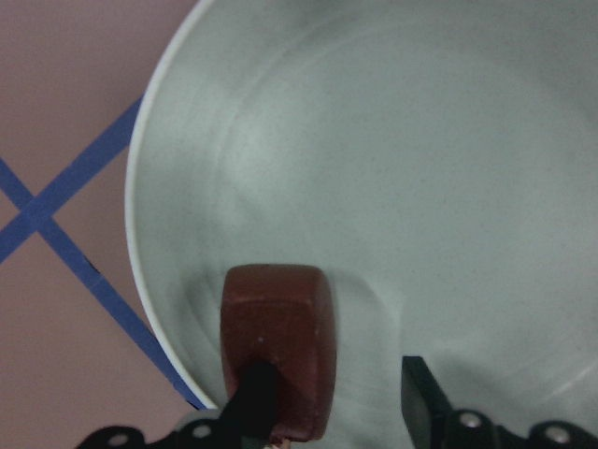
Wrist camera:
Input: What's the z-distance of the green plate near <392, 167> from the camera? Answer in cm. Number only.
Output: 15.3
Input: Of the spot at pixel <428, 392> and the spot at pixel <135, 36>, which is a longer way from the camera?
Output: spot at pixel <135, 36>
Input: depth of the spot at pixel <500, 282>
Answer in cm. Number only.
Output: 15.7
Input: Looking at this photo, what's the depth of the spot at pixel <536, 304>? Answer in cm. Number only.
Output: 15.7
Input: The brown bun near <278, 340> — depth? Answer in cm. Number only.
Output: 13.9
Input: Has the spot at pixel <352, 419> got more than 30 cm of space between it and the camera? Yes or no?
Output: no
